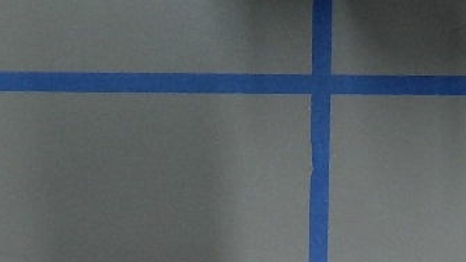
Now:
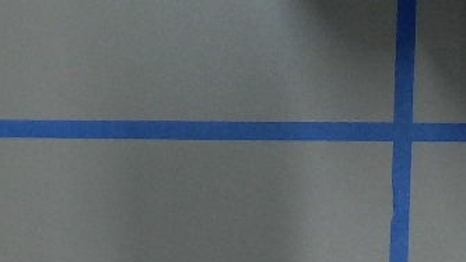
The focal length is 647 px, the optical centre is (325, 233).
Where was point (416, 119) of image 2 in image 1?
[334, 71]
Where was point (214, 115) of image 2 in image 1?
[125, 66]
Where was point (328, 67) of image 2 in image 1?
[243, 17]
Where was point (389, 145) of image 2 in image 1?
[307, 97]
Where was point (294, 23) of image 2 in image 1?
out of view
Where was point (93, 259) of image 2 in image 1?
out of view
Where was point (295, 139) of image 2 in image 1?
[211, 91]
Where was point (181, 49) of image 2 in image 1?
out of view
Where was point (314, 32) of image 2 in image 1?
out of view
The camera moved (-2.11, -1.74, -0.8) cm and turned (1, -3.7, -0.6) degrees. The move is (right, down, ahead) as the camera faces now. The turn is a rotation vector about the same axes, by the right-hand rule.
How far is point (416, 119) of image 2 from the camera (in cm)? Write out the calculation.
Same point in image 1: (334, 71)
Lens distortion: small
Without the rotation = (334, 71) rotated by (-1, 3.7, 0.6) degrees = (377, 83)
Shift in x = 377 - 416 = -39 px
Pixels from centre = 377 - 325 = 52 px
Depth = (focal length * move right - pixels from centre * move ahead) / shift = (647 * (-2.11) - 52 * (-0.8)) / (-39) = (-1365.17 - (-41.6)) / (-39) = -1323.57 / (-39) = 33.9 cm
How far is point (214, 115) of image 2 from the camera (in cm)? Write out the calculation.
Same point in image 1: (125, 66)
Lens distortion: small
Without the rotation = (125, 66) rotated by (-1, 3.7, 0.6) degrees = (172, 79)
Shift in x = 172 - 214 = -42 px
Pixels from centre = 172 - 325 = -153 px
Depth = (focal length * move right - pixels from centre * move ahead) / shift = (647 * (-2.11) - (-153) * (-0.8)) / (-42) = (-1365.17 - 122.4) / (-42) = -1487.57 / (-42) = 35.4 cm
